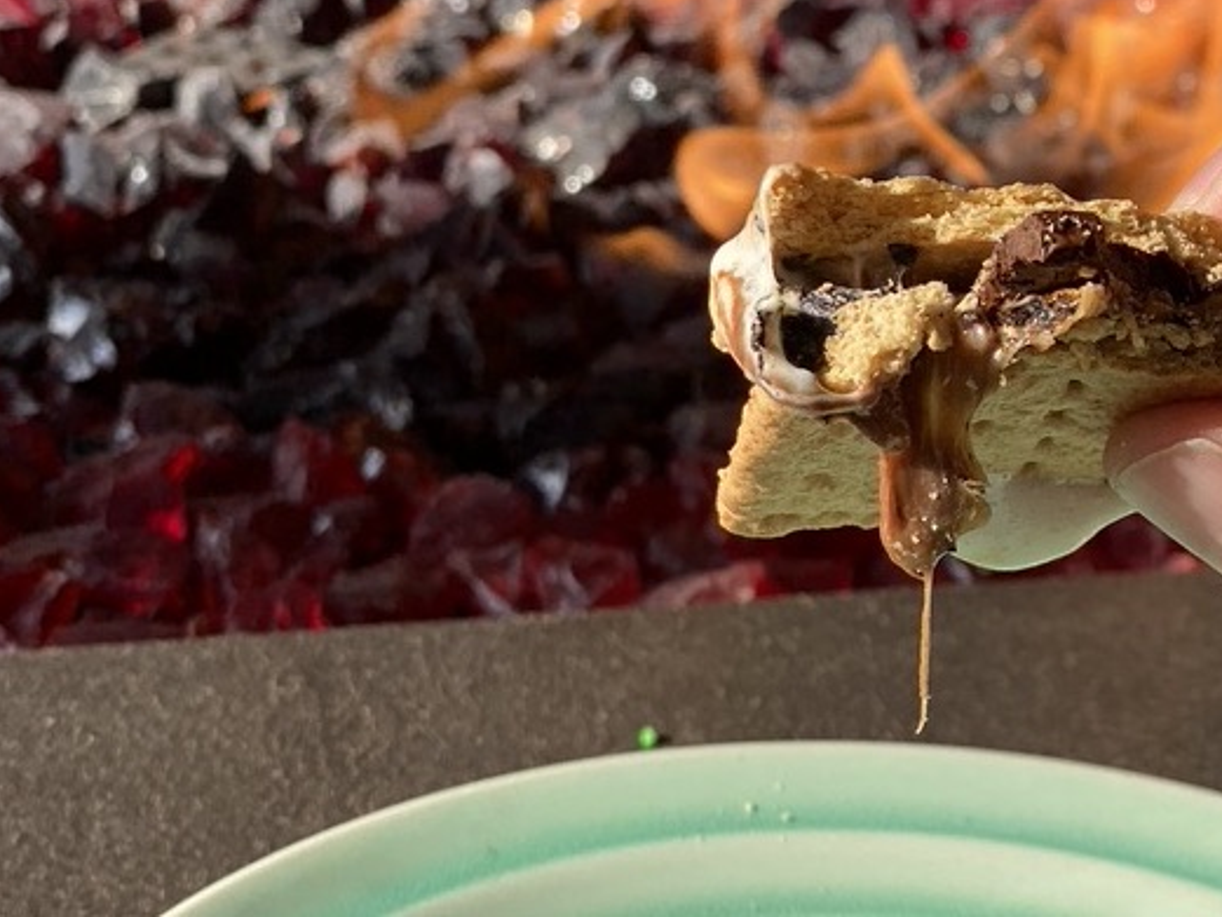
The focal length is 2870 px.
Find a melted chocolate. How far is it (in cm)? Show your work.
Position in the image: (937, 451)
Edges: (911, 573), (967, 320)
Apparent size = sqrt((967 - 911)^2 + (573 - 320)^2) = 259 px
True size ≈ 2.3 cm
Distance from the camera = focal length * true size / apparent size = 2870 * 2.3 / 259 = 25.5 cm
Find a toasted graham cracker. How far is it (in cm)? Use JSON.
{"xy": [1023, 341], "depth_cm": 24.3}
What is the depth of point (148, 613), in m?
0.367
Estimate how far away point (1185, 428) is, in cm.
25.7
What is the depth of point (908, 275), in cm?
24.9
